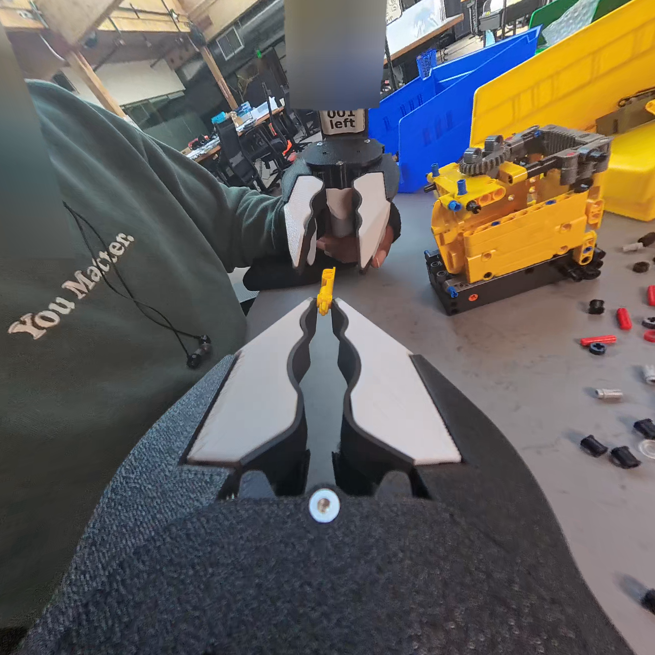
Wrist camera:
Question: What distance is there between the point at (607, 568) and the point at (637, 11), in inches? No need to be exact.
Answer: 20 inches

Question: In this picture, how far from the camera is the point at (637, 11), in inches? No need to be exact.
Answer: 11 inches

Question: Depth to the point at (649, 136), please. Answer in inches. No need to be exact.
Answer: 11 inches

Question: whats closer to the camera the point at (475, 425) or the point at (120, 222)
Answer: the point at (475, 425)

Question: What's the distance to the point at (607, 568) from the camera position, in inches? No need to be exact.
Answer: 4 inches

